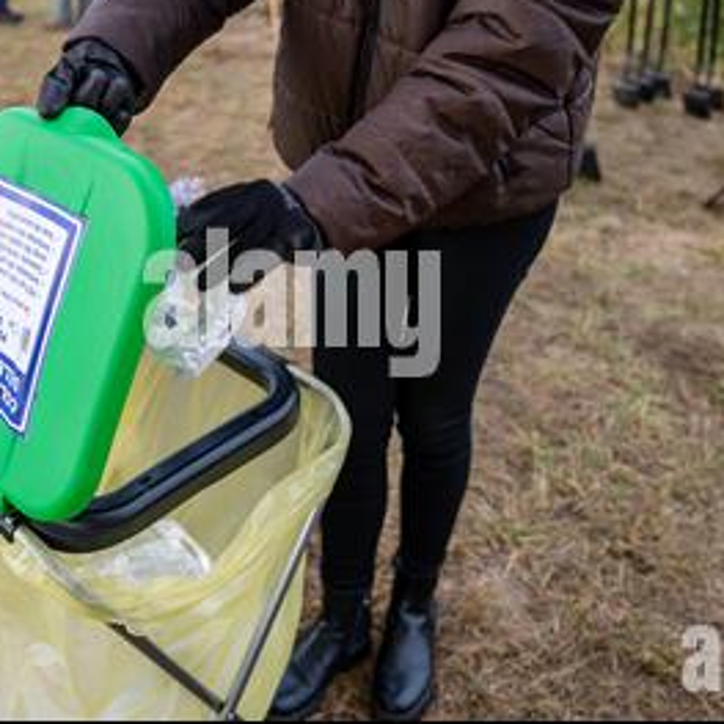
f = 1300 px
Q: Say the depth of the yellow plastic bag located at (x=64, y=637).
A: about 1.47 metres
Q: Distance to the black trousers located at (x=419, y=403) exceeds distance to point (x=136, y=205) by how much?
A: about 0.52 metres
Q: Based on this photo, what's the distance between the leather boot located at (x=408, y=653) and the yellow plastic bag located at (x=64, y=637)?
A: about 0.59 metres
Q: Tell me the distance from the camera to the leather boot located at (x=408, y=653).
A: about 1.87 metres
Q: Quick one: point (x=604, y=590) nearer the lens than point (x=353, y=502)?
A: no
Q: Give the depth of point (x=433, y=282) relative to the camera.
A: about 1.54 metres
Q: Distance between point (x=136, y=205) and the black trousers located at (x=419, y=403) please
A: about 0.63 metres
